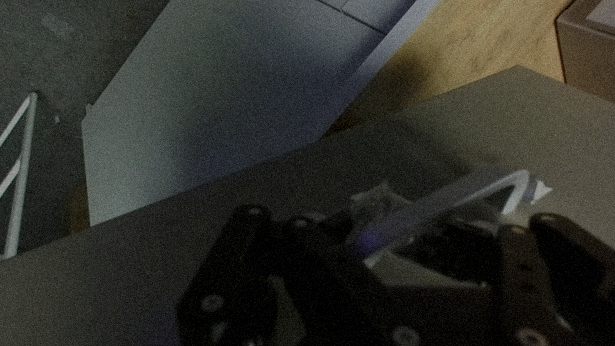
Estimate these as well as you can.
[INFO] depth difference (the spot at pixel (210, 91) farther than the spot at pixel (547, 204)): 43.6 cm
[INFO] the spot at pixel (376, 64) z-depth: 37.4 cm
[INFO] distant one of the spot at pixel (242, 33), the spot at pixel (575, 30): the spot at pixel (242, 33)
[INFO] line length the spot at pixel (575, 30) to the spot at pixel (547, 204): 41.6 cm
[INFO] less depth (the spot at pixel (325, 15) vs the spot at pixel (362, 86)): the spot at pixel (362, 86)
